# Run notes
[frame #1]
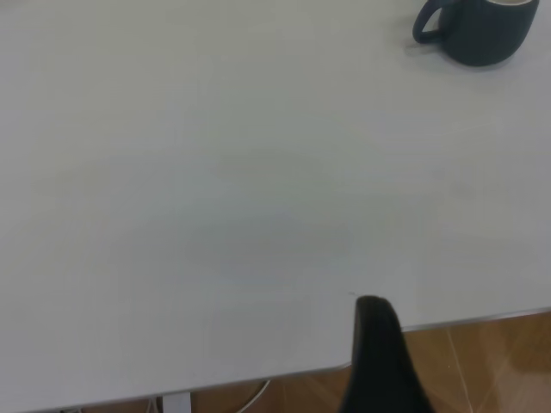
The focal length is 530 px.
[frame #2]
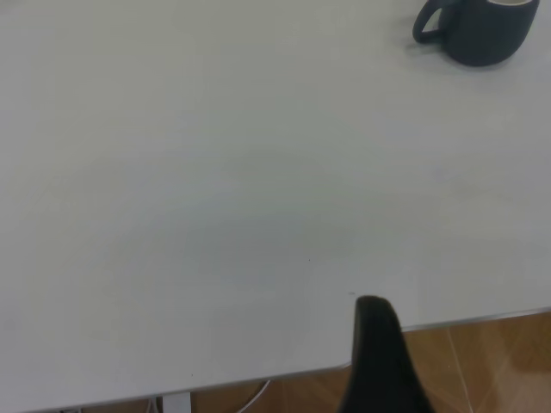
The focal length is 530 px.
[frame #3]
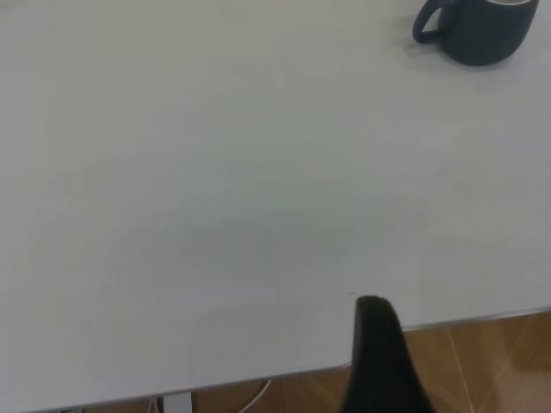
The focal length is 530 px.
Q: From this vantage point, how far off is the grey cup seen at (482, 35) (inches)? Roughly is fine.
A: 21 in
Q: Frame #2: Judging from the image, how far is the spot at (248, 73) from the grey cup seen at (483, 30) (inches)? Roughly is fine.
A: 9 in
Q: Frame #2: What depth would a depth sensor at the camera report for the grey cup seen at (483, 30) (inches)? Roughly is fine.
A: 21 in
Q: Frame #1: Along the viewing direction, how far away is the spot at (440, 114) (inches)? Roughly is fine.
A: 22 in
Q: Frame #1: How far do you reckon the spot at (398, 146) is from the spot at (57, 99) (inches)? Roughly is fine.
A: 14 in
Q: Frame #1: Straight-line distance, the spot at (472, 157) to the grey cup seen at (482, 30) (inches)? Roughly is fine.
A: 5 in
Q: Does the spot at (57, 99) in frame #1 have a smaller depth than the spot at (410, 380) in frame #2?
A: no
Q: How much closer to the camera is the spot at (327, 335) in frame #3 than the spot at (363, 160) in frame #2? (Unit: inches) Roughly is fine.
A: 3 in
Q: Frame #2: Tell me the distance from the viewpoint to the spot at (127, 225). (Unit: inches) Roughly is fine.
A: 20 in
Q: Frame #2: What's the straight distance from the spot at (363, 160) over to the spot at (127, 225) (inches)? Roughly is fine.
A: 9 in
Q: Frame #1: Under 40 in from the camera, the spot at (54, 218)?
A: yes
